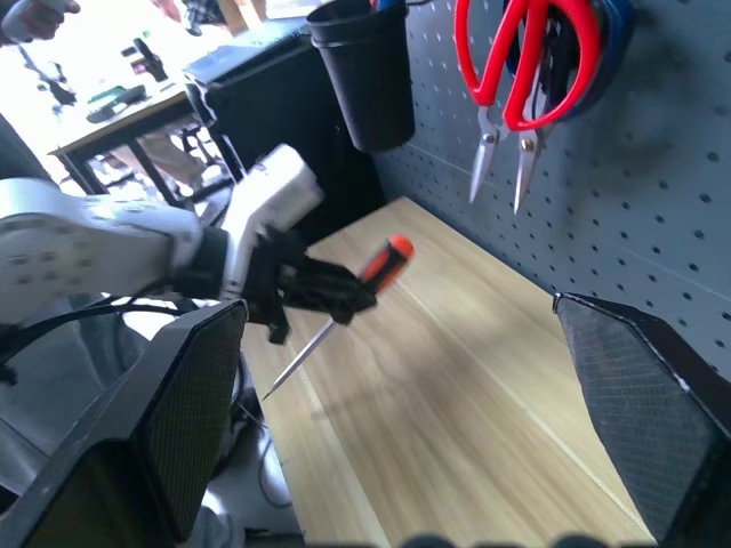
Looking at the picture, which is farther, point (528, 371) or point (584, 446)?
point (528, 371)

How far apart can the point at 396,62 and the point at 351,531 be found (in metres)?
0.352

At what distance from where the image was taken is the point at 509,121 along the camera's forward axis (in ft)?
0.800

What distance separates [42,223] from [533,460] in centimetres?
33.4

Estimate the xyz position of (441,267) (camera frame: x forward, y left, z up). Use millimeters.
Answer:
(508, -92, 7)

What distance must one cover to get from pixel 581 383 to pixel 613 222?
0.818 feet

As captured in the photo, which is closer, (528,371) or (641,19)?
(641,19)

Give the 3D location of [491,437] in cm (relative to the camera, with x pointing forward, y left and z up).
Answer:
(33.5, -9.9, -12.2)

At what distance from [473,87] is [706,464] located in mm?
233

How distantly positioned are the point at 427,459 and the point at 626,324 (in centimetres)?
29.3

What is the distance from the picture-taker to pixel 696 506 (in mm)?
64

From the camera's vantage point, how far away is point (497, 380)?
1.219ft

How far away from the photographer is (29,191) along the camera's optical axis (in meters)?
0.237

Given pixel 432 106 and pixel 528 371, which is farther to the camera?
pixel 432 106

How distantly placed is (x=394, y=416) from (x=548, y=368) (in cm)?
13.2

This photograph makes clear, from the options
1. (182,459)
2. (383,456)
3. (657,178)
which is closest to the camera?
(182,459)

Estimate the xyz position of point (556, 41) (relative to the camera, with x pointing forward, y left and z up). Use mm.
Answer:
(225, -100, 118)

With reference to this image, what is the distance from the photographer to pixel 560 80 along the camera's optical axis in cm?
23.8

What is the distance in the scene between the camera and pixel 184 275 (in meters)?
0.278

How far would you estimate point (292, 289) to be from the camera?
309mm

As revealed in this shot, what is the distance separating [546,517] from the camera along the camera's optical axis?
0.927 feet

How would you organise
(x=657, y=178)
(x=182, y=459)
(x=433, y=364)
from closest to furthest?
1. (x=182, y=459)
2. (x=657, y=178)
3. (x=433, y=364)

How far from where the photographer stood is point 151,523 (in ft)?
0.221
